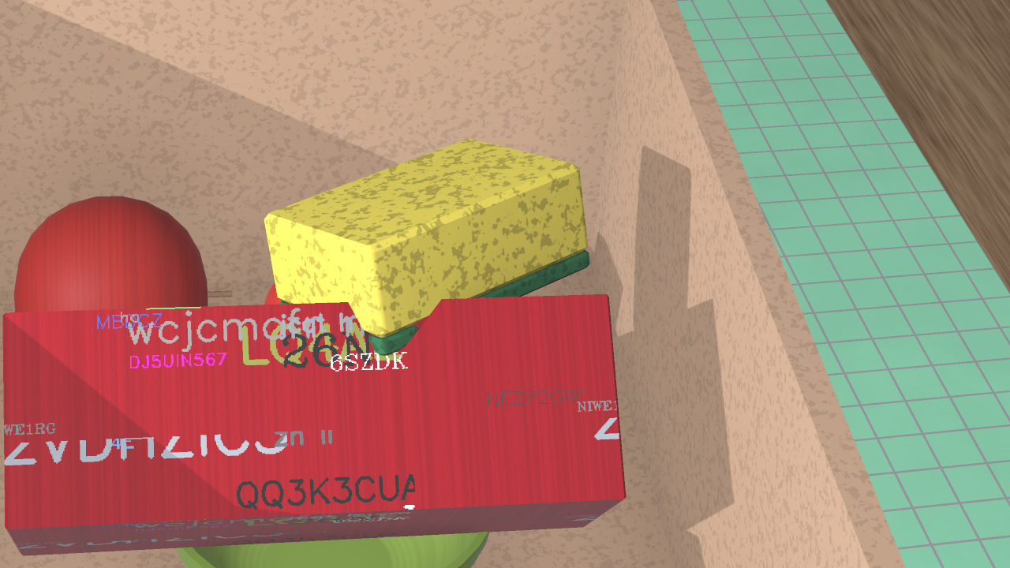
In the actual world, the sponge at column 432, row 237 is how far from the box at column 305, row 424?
Around 74 mm

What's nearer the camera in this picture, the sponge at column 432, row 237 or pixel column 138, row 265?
The sponge at column 432, row 237

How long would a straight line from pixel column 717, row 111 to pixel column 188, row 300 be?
Around 224 mm

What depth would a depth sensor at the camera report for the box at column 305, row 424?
Around 654 mm

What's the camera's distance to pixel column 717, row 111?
Around 734 mm

